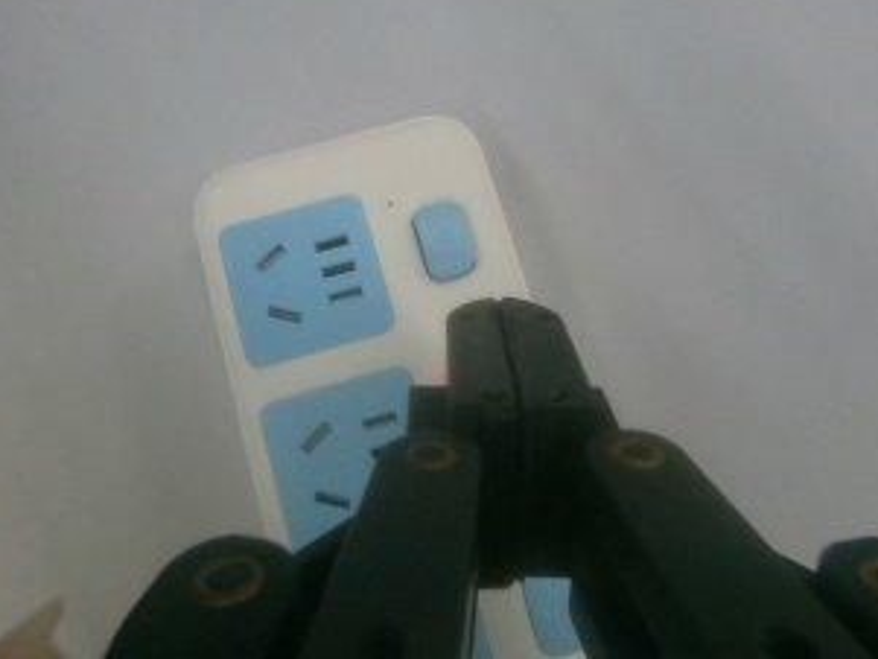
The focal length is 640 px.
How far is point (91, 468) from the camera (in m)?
0.165
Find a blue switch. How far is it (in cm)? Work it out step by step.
Position in the image: (441, 223)
Edges: (436, 206), (455, 279)
Size in pixels = √((455 - 436)² + (279 - 206)²) = 75 px
Actual size ≈ 1.8 cm
Depth = focal length · actual size / size in pixels = 640 · 1.8 / 75 = 15.4 cm
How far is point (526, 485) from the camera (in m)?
0.080
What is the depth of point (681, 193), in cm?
18.5
